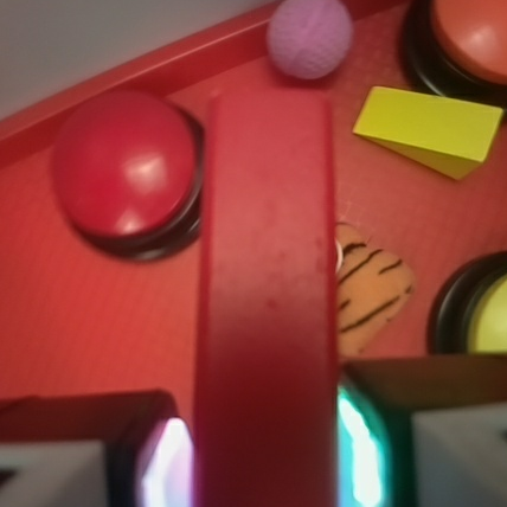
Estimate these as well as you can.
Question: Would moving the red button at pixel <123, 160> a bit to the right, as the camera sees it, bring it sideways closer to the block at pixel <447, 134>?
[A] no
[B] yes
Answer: B

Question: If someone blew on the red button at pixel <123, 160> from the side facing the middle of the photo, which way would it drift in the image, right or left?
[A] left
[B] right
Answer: A

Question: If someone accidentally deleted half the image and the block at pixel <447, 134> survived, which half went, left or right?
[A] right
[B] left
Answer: B

